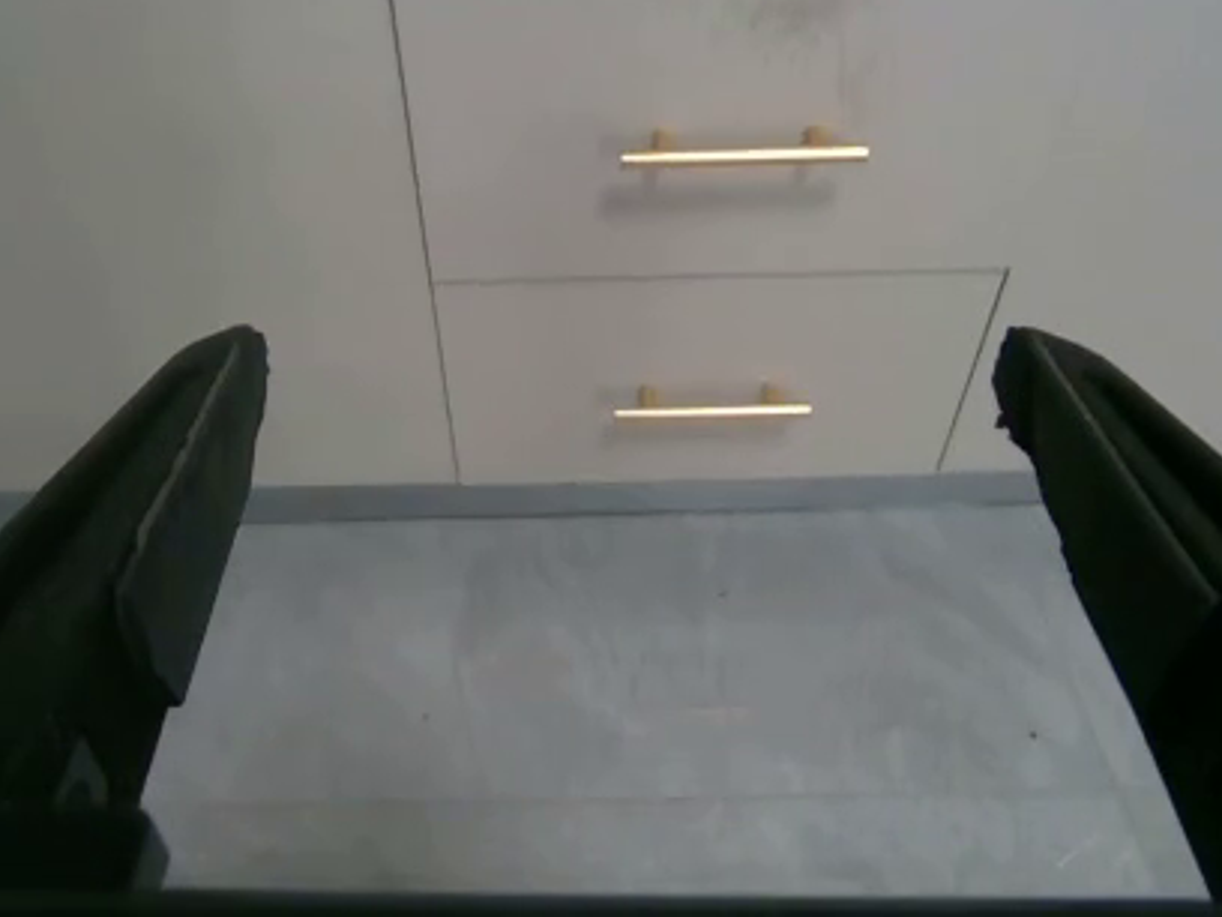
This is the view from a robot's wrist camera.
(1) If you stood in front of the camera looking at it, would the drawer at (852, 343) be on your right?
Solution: no
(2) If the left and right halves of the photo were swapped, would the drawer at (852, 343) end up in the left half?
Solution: yes
